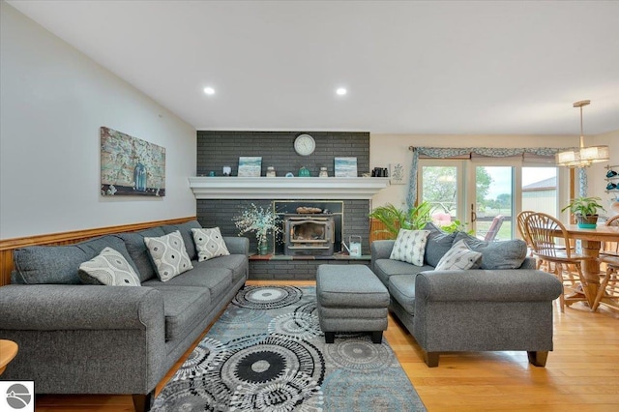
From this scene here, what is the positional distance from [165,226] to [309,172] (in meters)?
2.25

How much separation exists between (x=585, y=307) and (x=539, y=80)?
257 cm

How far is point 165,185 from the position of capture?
3.40 meters

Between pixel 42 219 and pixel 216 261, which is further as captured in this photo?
pixel 216 261

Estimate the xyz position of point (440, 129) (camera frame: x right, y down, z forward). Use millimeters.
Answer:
(2174, -1276, 4293)

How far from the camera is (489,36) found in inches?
75.0

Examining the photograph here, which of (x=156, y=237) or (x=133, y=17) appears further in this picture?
(x=156, y=237)

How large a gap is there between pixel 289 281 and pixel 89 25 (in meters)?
3.37

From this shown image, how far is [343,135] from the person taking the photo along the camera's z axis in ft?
14.5

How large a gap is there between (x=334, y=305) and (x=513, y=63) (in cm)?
259

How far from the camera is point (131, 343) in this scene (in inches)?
54.6

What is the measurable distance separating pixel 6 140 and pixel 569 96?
201 inches

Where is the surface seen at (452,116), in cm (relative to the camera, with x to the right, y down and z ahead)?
(202, -127, 366)

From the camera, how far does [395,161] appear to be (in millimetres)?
4590

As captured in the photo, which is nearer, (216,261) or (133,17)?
(133,17)

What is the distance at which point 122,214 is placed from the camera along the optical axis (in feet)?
8.63

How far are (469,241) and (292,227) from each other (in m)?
2.58

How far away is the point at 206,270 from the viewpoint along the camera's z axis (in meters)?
2.59

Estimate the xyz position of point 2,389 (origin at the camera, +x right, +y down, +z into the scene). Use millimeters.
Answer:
(-1518, 906, 1279)

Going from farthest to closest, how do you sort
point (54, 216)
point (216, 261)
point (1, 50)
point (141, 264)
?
point (216, 261)
point (141, 264)
point (54, 216)
point (1, 50)

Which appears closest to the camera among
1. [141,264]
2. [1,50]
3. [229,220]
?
[1,50]

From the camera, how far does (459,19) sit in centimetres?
174

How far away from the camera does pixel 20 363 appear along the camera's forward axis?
137 centimetres
